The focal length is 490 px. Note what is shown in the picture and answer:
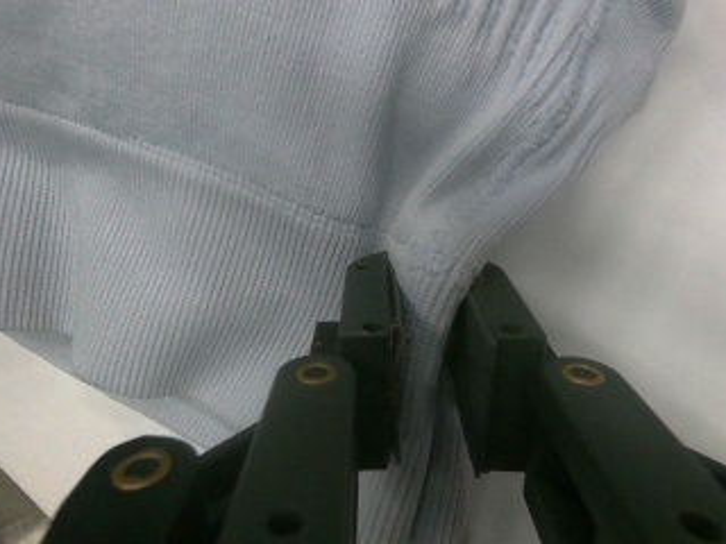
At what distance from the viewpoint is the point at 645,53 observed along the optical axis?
124 mm

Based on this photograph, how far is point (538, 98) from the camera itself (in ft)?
0.364

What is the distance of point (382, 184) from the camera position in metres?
0.126

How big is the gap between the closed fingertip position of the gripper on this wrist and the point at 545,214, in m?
0.039

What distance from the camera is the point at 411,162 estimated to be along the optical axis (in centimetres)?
12.6

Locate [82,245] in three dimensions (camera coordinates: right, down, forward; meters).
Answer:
(-0.079, -0.007, 0.141)

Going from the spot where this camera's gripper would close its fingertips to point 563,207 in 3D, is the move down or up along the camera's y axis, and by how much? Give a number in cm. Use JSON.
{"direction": "up", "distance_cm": 2.2}

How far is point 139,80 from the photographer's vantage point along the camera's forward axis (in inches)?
5.39

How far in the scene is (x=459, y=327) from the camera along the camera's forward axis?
0.091 m

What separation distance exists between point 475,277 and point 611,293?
46 mm

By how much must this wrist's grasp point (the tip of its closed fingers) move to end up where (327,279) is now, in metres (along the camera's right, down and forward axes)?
(-0.019, -0.005, 0.008)

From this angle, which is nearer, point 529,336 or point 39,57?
point 529,336

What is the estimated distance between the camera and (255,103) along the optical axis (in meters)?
0.130

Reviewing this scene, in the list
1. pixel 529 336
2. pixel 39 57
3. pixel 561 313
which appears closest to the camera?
pixel 529 336

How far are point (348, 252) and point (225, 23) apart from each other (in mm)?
69

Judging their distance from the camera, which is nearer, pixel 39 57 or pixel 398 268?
pixel 398 268

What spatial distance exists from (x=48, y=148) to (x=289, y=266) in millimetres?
87

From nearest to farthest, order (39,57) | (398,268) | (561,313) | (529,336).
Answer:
(529,336) → (398,268) → (561,313) → (39,57)

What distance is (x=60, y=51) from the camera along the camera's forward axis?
143mm

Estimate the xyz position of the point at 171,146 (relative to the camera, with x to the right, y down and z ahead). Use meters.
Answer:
(-0.053, -0.035, 0.137)

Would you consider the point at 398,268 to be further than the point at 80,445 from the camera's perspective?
No

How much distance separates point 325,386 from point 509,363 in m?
0.028

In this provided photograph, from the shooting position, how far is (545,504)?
0.070 meters

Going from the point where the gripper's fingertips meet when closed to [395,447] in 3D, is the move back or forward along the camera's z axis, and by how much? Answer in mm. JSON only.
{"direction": "back", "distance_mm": 26}

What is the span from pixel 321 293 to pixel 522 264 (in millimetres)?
49

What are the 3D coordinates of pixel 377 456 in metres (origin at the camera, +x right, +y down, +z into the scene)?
(0.002, 0.030, 0.080)

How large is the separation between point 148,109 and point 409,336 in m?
0.100
